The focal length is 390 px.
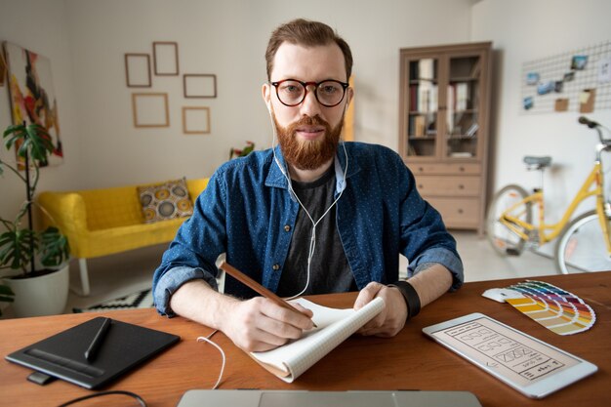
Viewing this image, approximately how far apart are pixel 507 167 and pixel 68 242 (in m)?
4.22

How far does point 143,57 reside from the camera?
4.29m

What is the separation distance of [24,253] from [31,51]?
1889 millimetres

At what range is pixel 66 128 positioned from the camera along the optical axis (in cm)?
393

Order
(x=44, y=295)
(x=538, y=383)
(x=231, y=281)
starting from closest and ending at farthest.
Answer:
(x=538, y=383) → (x=231, y=281) → (x=44, y=295)

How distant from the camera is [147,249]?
429 centimetres

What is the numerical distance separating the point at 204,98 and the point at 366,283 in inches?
154

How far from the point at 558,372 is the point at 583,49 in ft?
11.4

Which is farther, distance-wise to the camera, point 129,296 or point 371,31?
point 371,31

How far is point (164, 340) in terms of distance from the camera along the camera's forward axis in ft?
2.40

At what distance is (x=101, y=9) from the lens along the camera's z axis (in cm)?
414

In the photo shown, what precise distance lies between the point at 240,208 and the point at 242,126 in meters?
3.67

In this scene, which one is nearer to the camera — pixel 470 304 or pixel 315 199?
pixel 470 304

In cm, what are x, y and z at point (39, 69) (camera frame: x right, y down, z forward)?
(-235, -118, 341)

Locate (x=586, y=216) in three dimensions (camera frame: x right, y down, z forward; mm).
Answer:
(2011, 91, 2764)

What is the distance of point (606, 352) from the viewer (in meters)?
0.66

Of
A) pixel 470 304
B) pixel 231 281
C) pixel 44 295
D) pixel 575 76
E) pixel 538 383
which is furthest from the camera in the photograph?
pixel 575 76

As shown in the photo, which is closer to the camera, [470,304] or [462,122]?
[470,304]

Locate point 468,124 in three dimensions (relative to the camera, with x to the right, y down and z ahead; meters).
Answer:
(1.86, -0.90, 4.41)

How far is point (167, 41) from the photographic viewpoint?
433cm

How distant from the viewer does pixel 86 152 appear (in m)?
4.26

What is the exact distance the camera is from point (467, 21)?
4.76 meters

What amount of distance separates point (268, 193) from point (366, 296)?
1.71ft
